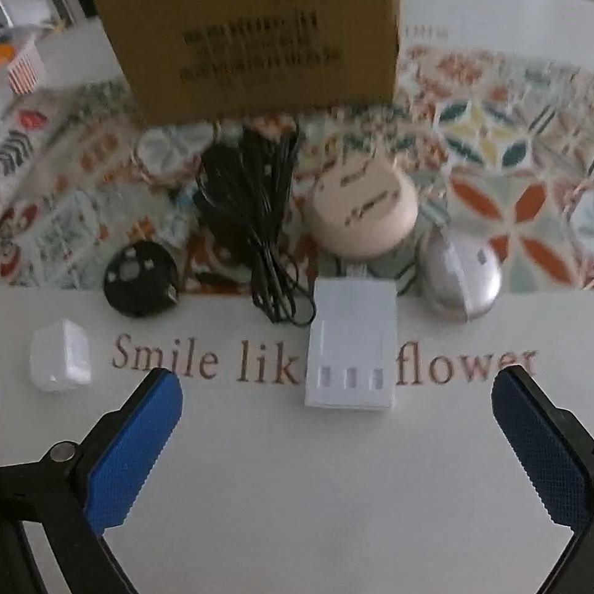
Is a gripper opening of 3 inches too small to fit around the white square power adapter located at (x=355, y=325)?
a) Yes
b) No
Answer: b) No
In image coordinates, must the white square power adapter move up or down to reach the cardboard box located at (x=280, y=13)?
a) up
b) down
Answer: a) up
